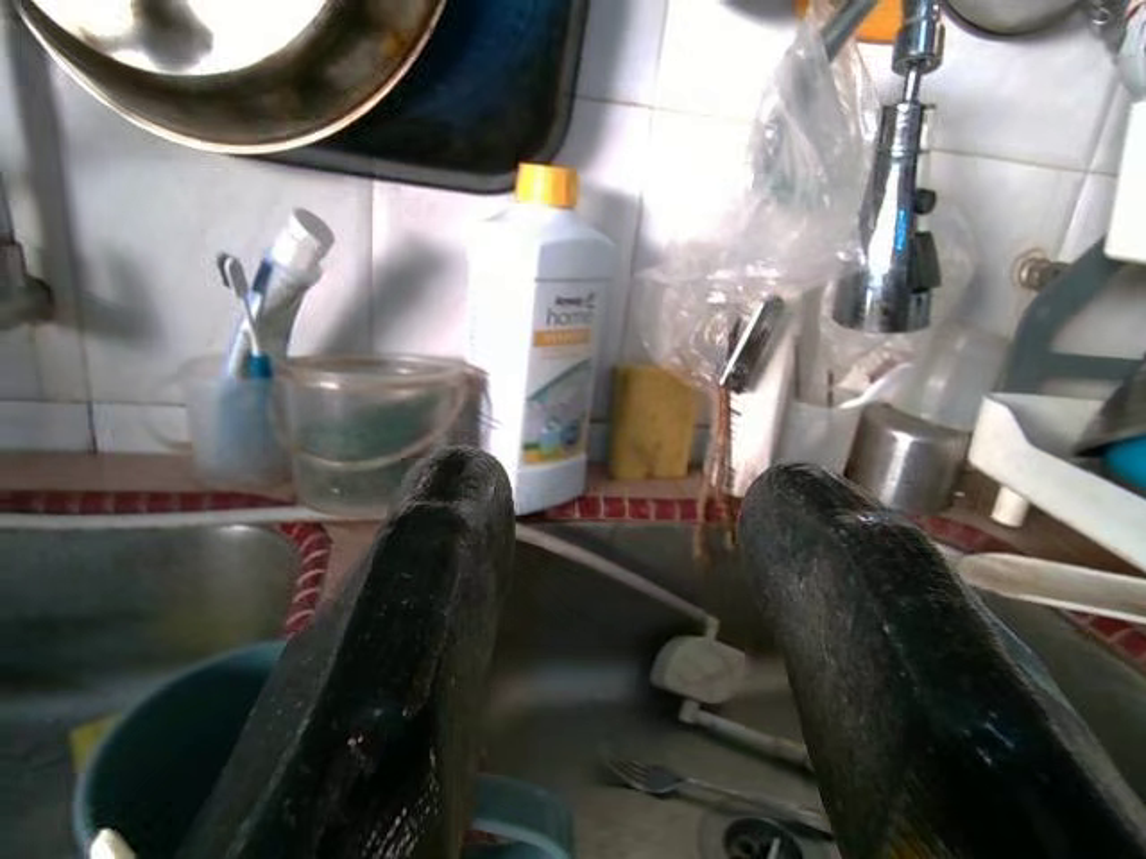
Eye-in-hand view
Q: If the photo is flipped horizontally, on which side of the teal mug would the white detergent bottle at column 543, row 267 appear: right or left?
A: left
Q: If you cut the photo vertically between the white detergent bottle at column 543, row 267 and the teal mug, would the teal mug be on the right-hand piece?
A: no
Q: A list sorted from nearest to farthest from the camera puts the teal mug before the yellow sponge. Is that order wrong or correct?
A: correct
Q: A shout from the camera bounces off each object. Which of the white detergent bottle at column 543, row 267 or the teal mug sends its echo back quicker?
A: the teal mug
